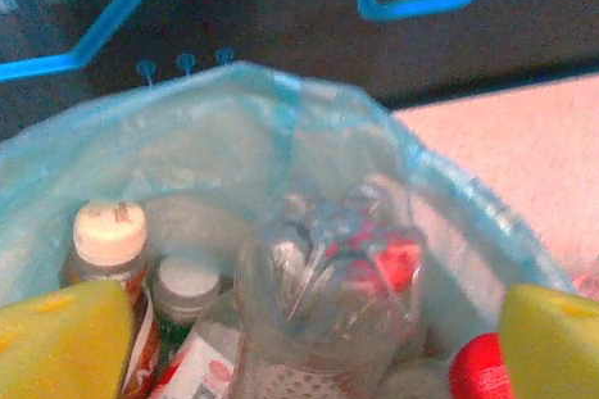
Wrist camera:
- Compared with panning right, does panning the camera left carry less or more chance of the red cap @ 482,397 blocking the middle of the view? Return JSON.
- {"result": "less"}
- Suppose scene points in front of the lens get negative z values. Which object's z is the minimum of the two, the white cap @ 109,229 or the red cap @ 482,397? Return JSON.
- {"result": "the white cap"}
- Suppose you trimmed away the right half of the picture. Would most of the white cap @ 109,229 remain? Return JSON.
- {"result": "yes"}
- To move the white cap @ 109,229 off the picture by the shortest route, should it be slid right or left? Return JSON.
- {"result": "left"}
